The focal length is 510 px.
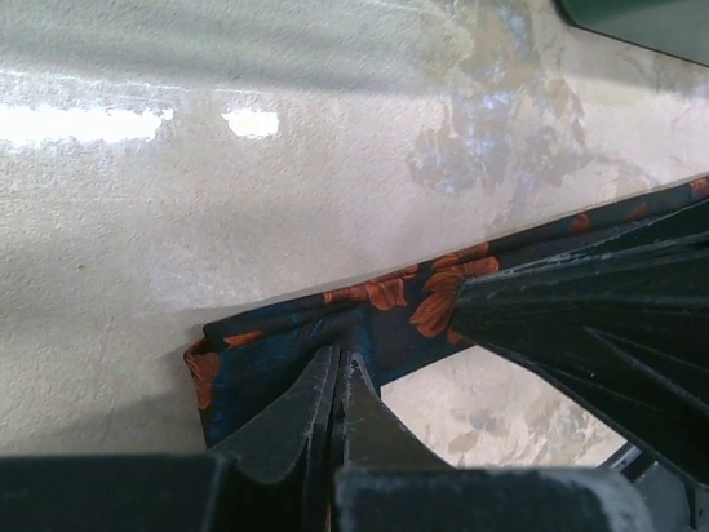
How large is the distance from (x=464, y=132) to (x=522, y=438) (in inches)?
5.81

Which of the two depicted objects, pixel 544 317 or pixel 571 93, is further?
pixel 571 93

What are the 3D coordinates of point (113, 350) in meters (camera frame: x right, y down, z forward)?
(-0.060, 0.021, 0.125)

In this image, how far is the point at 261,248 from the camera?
14.8cm

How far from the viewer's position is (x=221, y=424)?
134 millimetres

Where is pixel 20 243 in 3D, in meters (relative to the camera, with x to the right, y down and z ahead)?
(-0.074, -0.005, 0.112)

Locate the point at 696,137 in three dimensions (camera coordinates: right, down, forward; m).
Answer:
(0.243, -0.091, 0.350)

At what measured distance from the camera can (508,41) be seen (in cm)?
21.3

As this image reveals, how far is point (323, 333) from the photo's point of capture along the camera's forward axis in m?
0.151

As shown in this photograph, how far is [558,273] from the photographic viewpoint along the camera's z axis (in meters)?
0.124

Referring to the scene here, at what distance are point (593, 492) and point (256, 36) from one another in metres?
0.144

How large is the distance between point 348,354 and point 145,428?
0.056m

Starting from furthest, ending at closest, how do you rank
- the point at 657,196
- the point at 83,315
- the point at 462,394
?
the point at 657,196 > the point at 462,394 > the point at 83,315

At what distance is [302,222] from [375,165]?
0.115 ft

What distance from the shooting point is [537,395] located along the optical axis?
0.807ft

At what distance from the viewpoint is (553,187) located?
0.241 metres

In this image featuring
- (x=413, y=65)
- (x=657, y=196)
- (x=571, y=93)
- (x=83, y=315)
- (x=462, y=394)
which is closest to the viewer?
(x=83, y=315)

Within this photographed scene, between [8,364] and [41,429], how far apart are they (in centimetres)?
1.7

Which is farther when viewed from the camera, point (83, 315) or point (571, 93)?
point (571, 93)

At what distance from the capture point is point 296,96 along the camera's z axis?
0.501 ft

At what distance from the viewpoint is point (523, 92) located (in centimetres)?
22.2

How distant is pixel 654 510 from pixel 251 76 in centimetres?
37.8

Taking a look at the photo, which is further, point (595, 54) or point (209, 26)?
point (595, 54)
